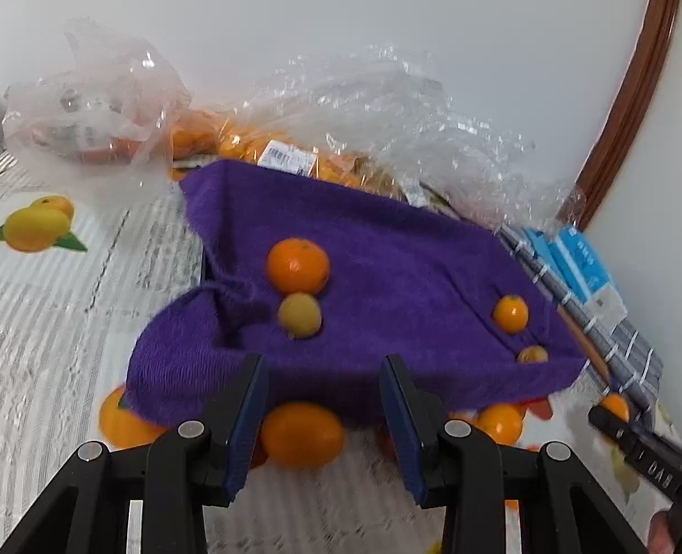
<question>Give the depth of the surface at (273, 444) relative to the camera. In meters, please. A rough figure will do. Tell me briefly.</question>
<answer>Roughly 0.13 m from the viewpoint.</answer>
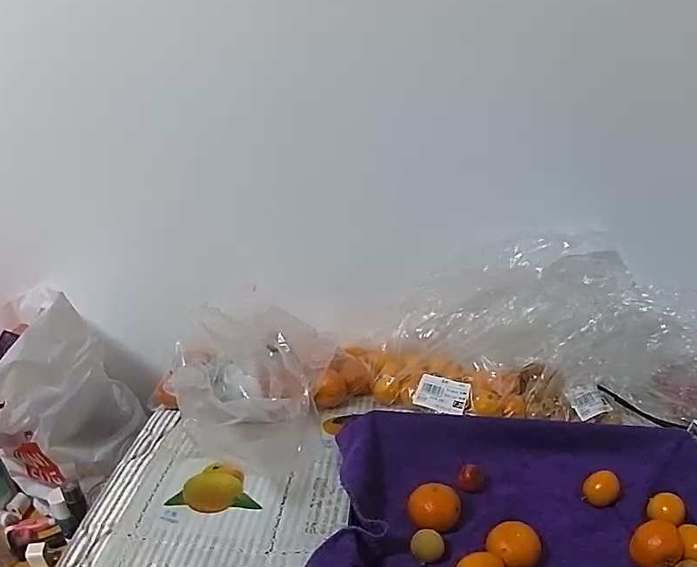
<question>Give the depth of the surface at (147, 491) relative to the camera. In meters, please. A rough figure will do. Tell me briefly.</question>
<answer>Roughly 0.44 m from the viewpoint.</answer>
